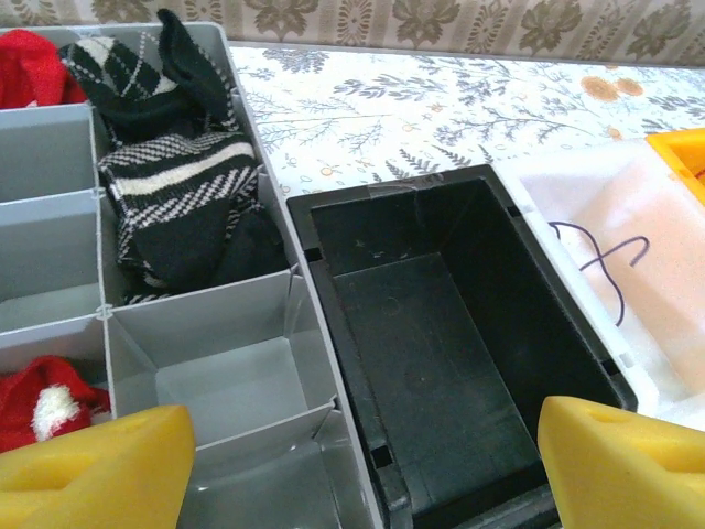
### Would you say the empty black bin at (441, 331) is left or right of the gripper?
Right!

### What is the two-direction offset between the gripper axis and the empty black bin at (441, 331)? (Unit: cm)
Move 5.1 centimeters right and 8.3 centimeters down.

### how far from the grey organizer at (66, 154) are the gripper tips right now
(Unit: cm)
23.7 centimeters, roughly.

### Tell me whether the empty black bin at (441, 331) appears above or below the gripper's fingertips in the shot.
In the shot, the empty black bin at (441, 331) is above the gripper's fingertips.

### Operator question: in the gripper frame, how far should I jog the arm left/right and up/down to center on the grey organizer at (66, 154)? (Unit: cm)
Shift 16.4 centimeters left and 2.4 centimeters up.

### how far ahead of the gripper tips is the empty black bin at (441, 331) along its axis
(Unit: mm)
Approx. 156 millimeters.

